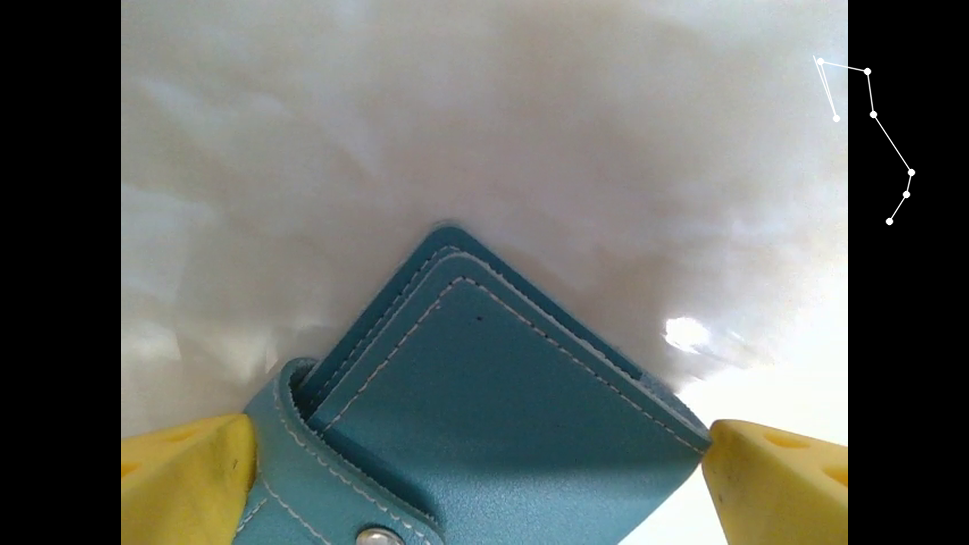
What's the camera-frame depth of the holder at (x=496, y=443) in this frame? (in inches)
3 inches
